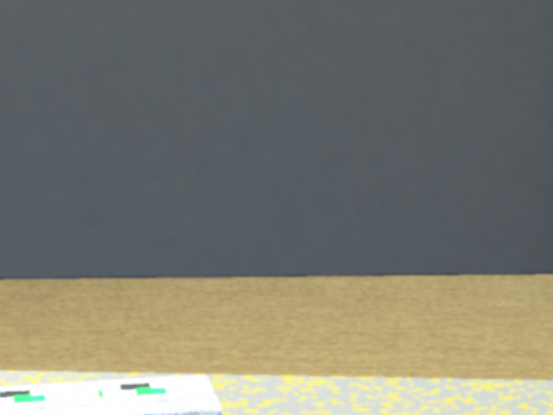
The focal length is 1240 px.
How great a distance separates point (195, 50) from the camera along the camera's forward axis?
399mm

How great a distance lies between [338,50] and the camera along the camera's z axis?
401mm

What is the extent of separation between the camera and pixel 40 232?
406mm

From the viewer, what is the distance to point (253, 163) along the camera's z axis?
0.406 meters

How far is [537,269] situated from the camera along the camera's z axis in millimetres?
417

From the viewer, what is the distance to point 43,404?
1.781ft
